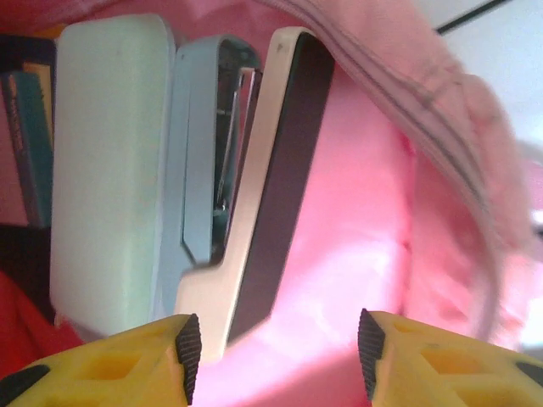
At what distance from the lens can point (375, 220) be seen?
177mm

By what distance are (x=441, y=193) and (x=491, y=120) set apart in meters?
0.037

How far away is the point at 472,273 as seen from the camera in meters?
0.158

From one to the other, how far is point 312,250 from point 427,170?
76mm

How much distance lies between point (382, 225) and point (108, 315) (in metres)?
0.156

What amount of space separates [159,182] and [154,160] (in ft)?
0.038

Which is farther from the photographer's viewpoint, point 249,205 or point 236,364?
point 236,364

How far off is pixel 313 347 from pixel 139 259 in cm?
11.6

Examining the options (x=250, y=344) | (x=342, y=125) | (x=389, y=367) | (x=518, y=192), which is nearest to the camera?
(x=389, y=367)

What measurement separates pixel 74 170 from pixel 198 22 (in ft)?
0.400

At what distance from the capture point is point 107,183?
168 millimetres

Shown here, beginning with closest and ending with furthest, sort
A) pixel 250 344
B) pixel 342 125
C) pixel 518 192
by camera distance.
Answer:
pixel 518 192
pixel 342 125
pixel 250 344

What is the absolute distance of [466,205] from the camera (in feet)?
0.505

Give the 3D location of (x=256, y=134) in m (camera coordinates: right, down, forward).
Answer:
(-0.006, -0.032, 0.147)

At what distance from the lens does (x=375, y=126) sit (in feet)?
0.562

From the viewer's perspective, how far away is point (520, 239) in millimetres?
146

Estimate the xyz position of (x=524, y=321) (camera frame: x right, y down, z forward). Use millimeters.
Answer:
(116, 52, 151)

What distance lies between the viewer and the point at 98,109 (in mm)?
162

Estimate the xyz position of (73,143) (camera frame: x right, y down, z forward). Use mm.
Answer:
(-103, -33, 172)

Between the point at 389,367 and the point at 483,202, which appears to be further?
the point at 483,202

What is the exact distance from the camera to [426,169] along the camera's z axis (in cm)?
16.1

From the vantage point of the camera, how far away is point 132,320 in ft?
0.598

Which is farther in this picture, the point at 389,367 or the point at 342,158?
the point at 342,158
